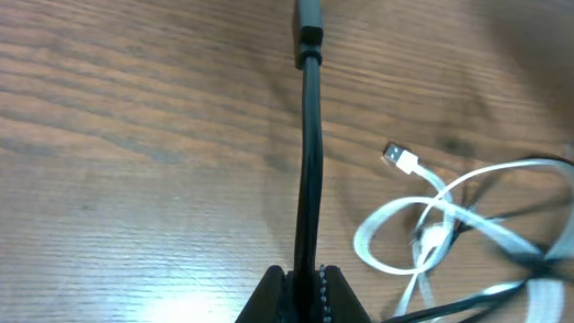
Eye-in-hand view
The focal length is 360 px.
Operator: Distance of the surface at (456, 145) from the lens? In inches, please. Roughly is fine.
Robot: Approx. 13 inches
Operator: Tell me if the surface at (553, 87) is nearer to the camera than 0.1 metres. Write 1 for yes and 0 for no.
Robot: 0
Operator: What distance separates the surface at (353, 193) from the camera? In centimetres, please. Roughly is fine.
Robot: Approx. 29 centimetres
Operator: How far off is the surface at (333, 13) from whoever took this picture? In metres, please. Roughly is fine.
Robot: Approx. 0.29 metres
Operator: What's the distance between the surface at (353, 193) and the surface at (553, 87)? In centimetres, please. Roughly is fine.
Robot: Approx. 25 centimetres
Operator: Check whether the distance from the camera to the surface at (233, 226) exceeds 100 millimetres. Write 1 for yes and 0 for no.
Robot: 1
